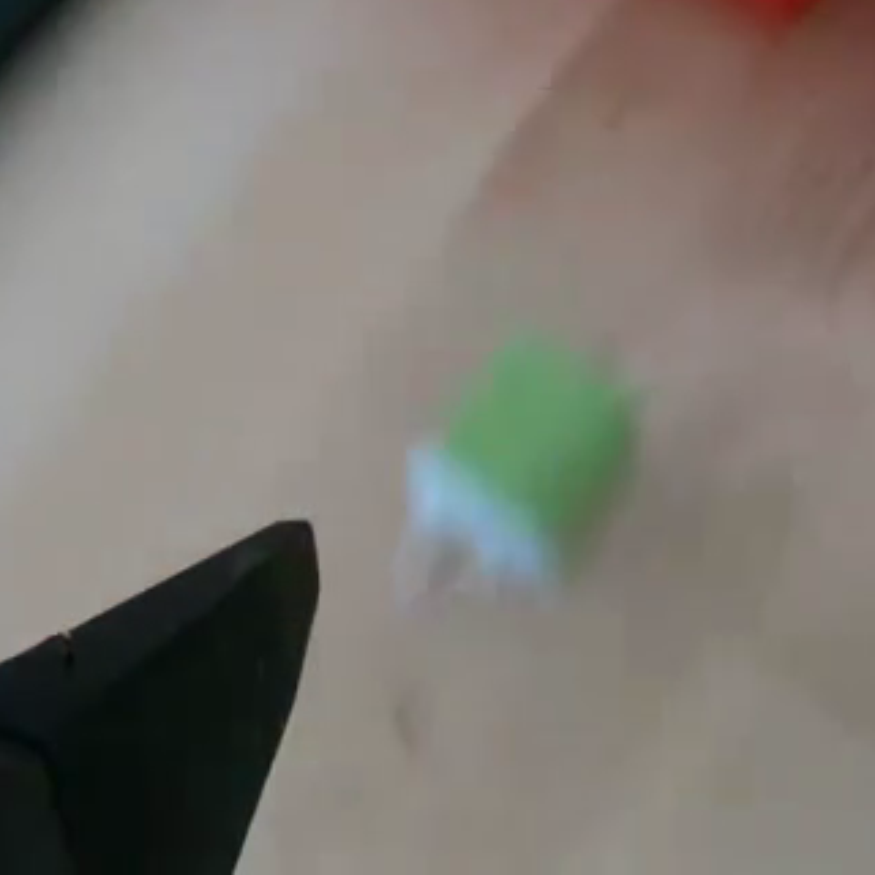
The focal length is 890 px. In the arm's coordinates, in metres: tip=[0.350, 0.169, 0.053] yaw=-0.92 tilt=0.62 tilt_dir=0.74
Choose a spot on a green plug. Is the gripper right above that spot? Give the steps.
Green plug: at (532, 451)
Going straight down, the gripper lands at: (618, 581)
Offset right in the picture: about -0.017 m
Offset up in the picture: about 0.024 m
Picture right, in the arm's axes = (cos(yaw), sin(yaw)) = (cos(-0.92), sin(-0.92)) = (0.606, -0.796)
Picture up, in the arm's axes = (-sin(yaw), cos(yaw)) = (0.796, 0.606)
Move = offset right * picture right + offset up * picture up = -0.017 * (0.606, -0.796) + 0.024 * (0.796, 0.606) = (0.009, 0.028) m
Goal = tip + move = (0.350, 0.169) + (0.009, 0.028) = (0.359, 0.197) m
Distance to move = sqrt(0.009^2 + 0.028^2) = 0.029 m
Lined up (within 0.02 m)? 0.029 >= 0.02, so no
